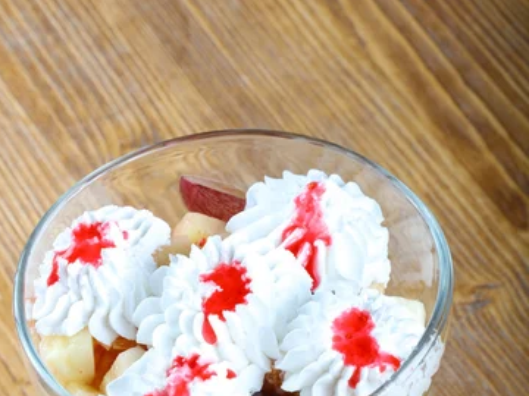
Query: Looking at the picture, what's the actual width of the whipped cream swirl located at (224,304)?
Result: Best guess: 0.045m.
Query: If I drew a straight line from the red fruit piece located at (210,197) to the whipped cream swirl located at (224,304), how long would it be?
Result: Around 0.059m, point to point.
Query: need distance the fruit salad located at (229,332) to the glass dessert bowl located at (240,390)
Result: I get 0.016m.
